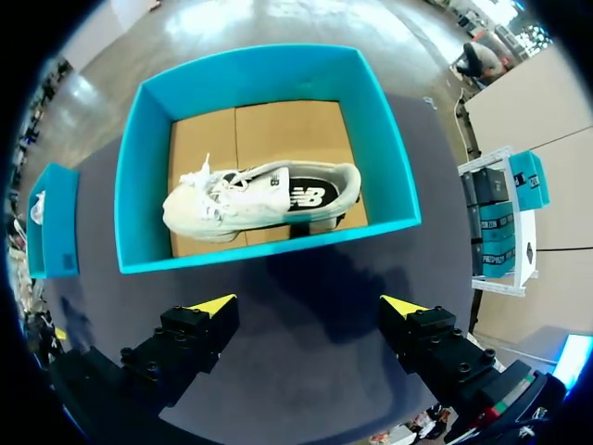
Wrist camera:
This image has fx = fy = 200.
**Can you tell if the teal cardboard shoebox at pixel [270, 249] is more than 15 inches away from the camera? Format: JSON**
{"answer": false}

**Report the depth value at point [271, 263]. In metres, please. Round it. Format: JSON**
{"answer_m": 0.31}

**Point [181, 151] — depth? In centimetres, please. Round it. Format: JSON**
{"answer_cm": 29}

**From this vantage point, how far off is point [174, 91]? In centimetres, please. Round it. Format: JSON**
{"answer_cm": 21}

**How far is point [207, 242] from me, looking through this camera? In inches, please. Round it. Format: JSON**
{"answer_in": 12}

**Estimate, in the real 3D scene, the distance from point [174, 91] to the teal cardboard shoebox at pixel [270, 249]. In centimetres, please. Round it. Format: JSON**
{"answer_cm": 32}

